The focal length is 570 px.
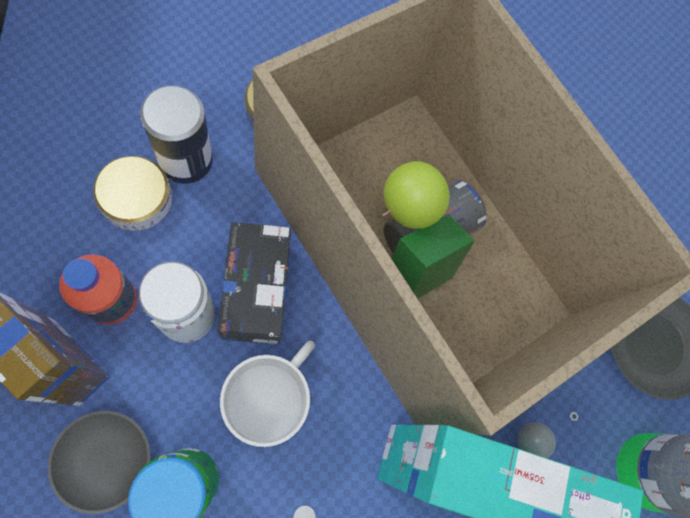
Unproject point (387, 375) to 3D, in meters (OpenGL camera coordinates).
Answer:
(0.050, -0.135, -0.666)

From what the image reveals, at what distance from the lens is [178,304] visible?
0.544 m

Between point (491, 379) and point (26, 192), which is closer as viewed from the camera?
point (491, 379)

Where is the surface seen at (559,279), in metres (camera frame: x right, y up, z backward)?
(0.268, -0.025, -0.718)

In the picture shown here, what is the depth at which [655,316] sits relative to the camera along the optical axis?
29.57 inches

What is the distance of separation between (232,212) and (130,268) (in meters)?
0.137

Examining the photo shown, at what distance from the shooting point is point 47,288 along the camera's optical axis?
2.154 ft

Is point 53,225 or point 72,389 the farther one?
point 53,225

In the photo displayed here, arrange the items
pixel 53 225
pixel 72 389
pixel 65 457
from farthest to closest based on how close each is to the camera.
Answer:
1. pixel 53 225
2. pixel 65 457
3. pixel 72 389

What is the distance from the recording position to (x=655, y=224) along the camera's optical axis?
538 mm

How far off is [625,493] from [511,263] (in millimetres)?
330

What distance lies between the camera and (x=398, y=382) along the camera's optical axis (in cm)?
64.2

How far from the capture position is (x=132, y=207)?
660 millimetres

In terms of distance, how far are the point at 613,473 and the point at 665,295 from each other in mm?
285

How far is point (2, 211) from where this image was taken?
2.208 feet

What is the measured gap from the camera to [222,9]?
0.790 m

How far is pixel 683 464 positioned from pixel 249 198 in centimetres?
56.3
